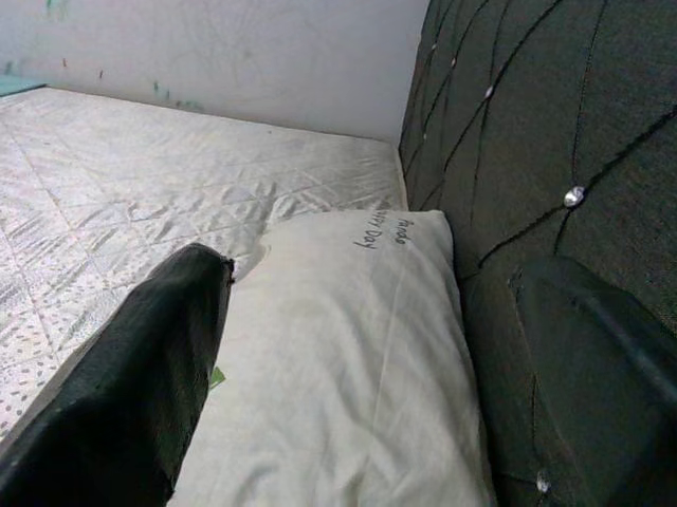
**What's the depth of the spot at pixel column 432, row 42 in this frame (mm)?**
1072

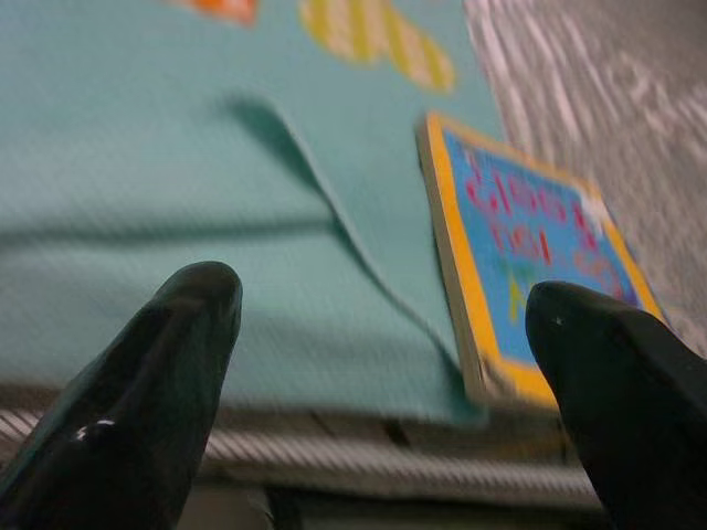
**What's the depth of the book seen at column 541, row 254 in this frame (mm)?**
248

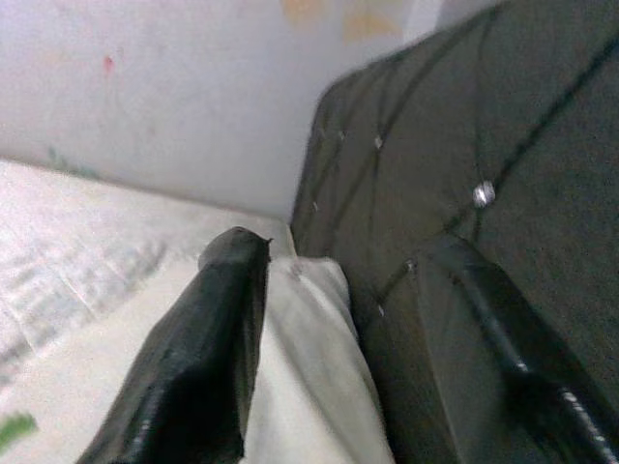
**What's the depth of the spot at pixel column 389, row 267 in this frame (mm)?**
437

